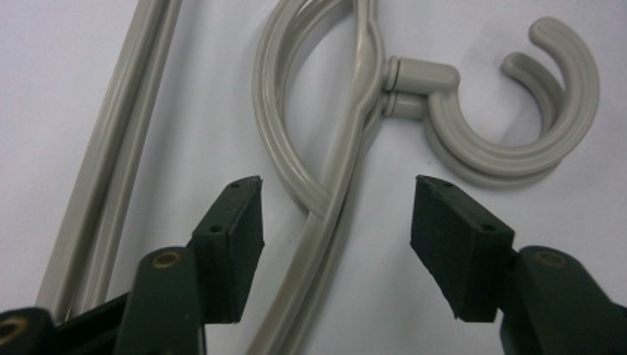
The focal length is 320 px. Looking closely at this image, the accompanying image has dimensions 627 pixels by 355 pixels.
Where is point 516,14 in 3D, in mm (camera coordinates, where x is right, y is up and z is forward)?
(101, 82, 159)

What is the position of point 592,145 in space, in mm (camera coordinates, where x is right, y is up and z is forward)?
(127, 15, 145)

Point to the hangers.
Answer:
[348,148]

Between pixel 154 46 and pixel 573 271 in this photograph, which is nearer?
pixel 573 271

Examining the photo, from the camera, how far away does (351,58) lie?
0.516ft

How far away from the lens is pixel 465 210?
7.8 centimetres

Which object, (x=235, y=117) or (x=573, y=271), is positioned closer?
(x=573, y=271)

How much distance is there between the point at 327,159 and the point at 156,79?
8.7cm

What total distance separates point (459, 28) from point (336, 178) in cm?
9.9

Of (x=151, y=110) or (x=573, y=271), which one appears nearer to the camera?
(x=573, y=271)

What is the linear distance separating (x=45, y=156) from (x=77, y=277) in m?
0.064

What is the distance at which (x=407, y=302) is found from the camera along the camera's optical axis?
0.443 feet

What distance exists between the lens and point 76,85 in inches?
6.28

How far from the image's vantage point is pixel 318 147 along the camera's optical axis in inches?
5.87

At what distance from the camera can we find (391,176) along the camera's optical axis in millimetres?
146

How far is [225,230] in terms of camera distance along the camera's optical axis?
70 millimetres

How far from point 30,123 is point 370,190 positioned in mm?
168

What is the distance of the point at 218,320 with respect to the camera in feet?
0.241
